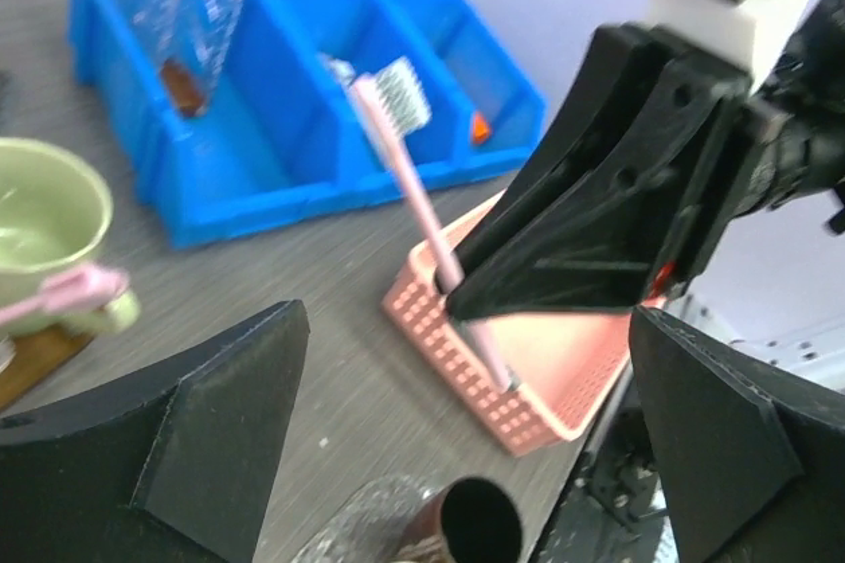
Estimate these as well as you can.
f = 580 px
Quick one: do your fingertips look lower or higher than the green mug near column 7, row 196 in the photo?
lower
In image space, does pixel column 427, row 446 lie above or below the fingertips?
below
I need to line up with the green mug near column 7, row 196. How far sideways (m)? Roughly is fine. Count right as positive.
-0.28
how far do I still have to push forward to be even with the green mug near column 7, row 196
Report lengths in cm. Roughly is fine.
16
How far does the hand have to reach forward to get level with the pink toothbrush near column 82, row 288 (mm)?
64
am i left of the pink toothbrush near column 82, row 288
no
